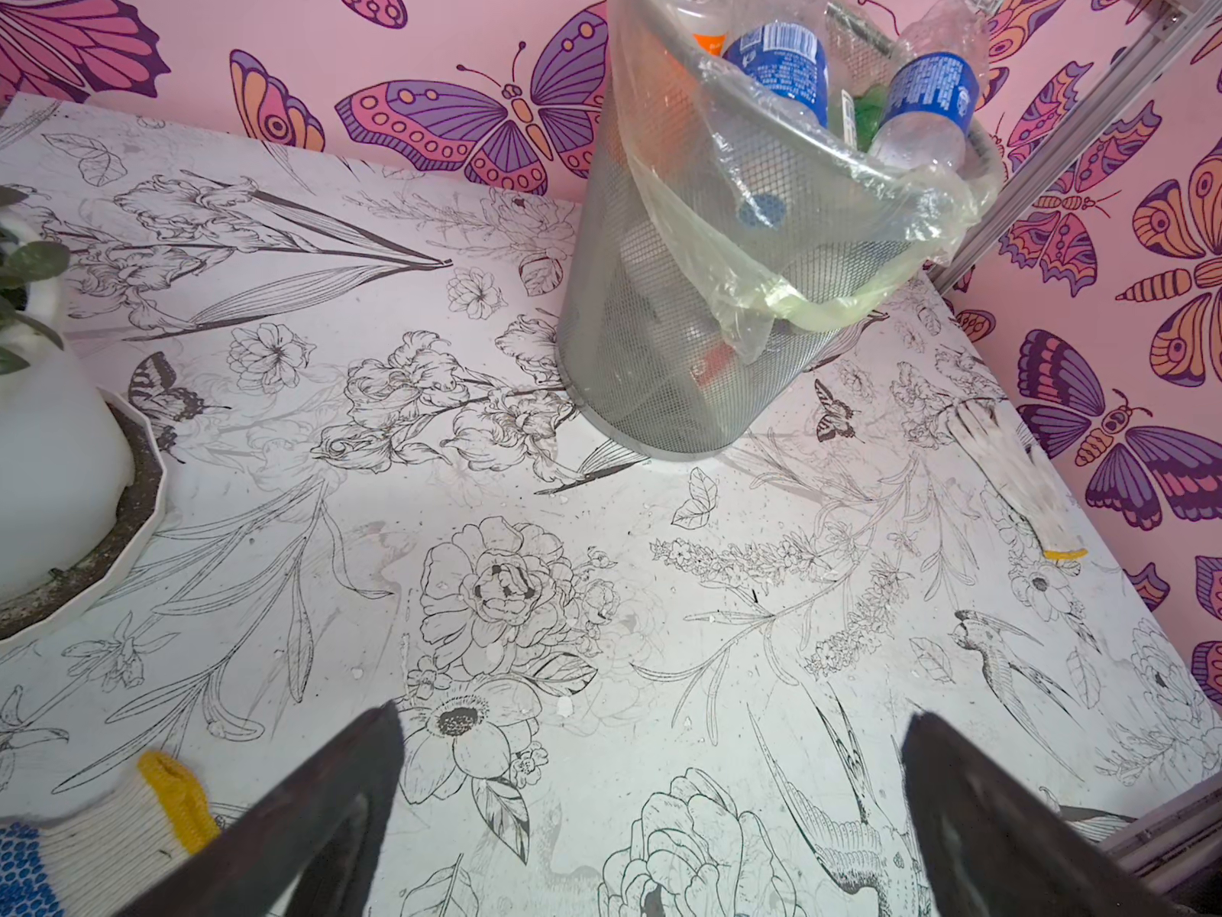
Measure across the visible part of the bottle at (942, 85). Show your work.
Real size ≈ 5.1 cm
Edge pixels: (894, 74), (977, 94)
Size in pixels = √((977 − 894)² + (94 − 74)²) = 85 px
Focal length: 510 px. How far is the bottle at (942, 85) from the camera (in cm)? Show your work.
Depth = focal length × real size ÷ size in pixels = 510 × 5.1 ÷ 85 = 30.6 cm
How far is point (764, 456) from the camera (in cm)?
52.3
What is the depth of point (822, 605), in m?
0.456
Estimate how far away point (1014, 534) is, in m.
0.601
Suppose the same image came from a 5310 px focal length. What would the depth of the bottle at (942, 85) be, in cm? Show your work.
Depth = focal length × real size ÷ size in pixels = 5310 × 5.1 ÷ 85 = 318.6 cm
